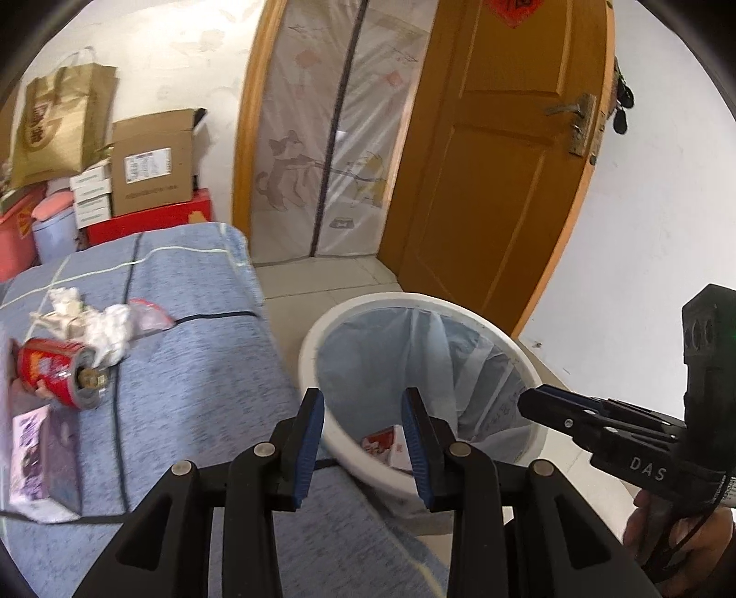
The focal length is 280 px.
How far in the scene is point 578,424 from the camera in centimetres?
11.1

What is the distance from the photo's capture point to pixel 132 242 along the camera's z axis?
32.8 centimetres

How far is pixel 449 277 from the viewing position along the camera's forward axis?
1.01 meters

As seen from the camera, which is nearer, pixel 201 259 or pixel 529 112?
pixel 201 259

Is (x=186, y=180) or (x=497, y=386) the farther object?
(x=186, y=180)

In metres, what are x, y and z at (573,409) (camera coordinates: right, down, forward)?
(0.116, 0.049, 0.120)

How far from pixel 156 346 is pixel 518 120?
95.5 centimetres

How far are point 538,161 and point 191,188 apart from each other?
93.4cm

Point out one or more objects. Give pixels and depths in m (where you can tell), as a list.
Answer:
- white bin [313, 340]: 0.246 m
- clear wrapper [149, 314]
- purple packet [41, 465]
- blue bedcover [198, 367]: 0.191 m
- red can [56, 371]
- zipped plastic curtain [331, 138]: 1.085 m

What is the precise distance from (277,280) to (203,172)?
24.94 inches

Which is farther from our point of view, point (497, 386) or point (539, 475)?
point (497, 386)

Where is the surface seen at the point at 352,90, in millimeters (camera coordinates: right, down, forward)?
(-57, -1042, 960)

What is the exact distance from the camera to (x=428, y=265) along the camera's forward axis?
1.15 m

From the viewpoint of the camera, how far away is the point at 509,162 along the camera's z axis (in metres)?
0.65

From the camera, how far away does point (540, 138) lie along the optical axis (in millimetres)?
522

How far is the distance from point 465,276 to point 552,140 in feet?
1.77

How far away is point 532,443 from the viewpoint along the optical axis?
191 millimetres

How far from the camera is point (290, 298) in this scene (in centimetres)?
118.4
